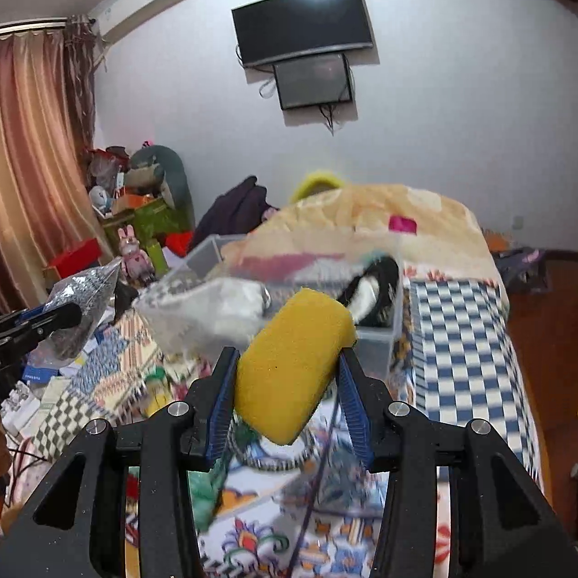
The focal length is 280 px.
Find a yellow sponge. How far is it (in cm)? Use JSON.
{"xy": [287, 367], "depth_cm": 10.2}
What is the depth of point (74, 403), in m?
0.262
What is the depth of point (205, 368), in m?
0.263
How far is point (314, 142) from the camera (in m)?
1.450
